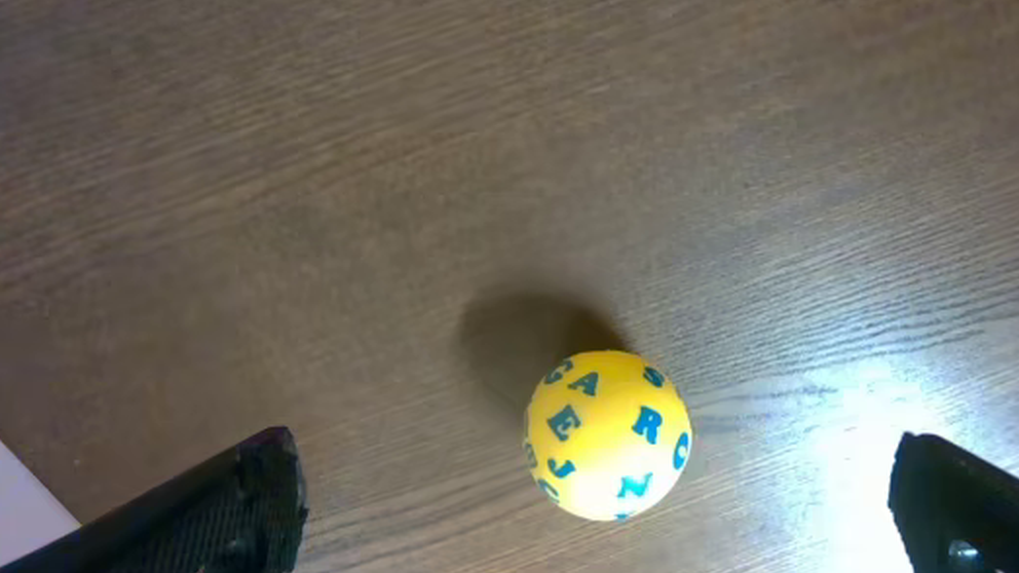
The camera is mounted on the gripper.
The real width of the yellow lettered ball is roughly 6.1 centimeters.
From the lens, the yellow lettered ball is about 22.8 centimeters away.
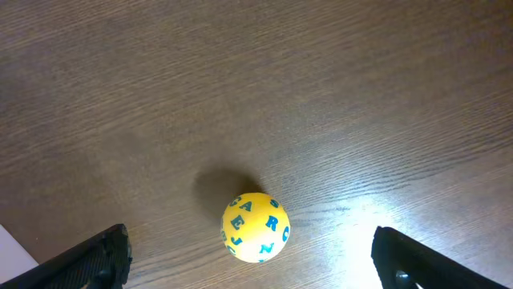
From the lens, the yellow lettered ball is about 22.7 centimeters away.
